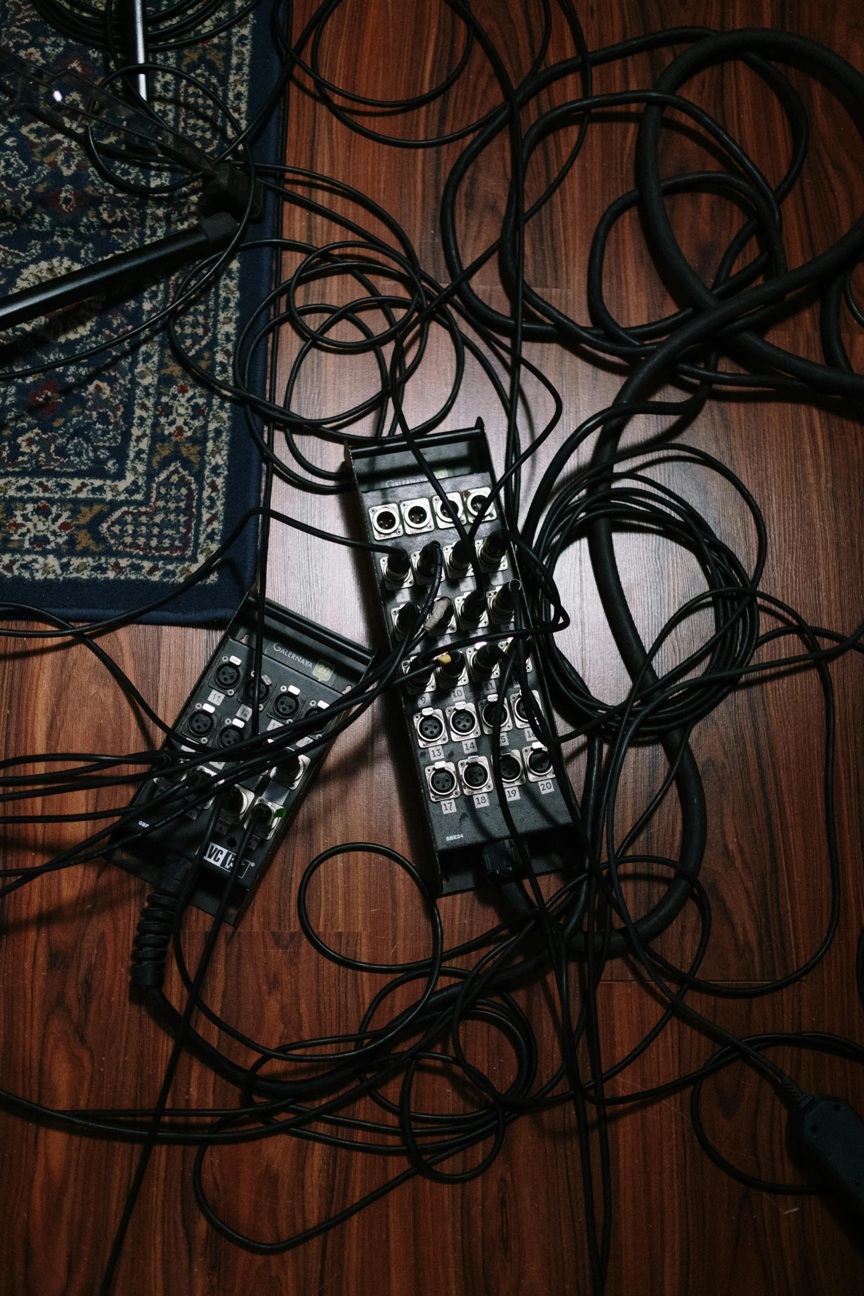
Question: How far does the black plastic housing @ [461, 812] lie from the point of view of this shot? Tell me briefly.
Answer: Roughly 99.0 cm from the viewpoint.

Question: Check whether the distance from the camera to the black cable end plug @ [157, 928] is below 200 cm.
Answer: Yes.

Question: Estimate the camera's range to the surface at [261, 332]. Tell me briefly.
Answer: It's roughly 110.5 cm from the lens.

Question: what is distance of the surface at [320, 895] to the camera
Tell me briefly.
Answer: Around 104.7 cm.

